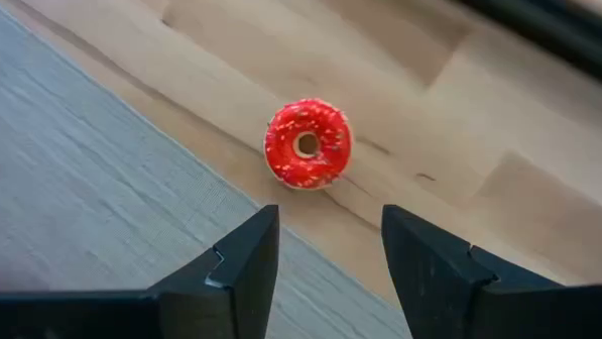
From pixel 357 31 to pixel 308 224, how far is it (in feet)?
0.38

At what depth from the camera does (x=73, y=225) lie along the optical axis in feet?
0.72

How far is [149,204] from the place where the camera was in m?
0.21

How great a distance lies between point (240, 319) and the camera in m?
0.06

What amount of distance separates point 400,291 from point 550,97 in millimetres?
150

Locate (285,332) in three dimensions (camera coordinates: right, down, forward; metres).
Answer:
(-0.009, 0.098, 0.198)

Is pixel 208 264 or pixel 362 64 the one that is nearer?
pixel 208 264

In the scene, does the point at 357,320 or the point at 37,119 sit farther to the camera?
the point at 37,119

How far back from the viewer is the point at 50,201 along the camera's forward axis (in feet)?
0.72

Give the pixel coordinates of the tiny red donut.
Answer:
(308, 143)

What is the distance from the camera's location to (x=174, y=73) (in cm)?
20.4

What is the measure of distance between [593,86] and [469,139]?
0.221 feet

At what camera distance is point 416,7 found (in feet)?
0.59

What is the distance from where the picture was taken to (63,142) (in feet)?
0.71

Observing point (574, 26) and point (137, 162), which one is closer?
point (574, 26)

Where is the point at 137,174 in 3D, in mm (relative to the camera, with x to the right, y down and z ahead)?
(-104, 3, 210)

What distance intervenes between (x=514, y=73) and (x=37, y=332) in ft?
0.69

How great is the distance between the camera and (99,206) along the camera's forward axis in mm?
215
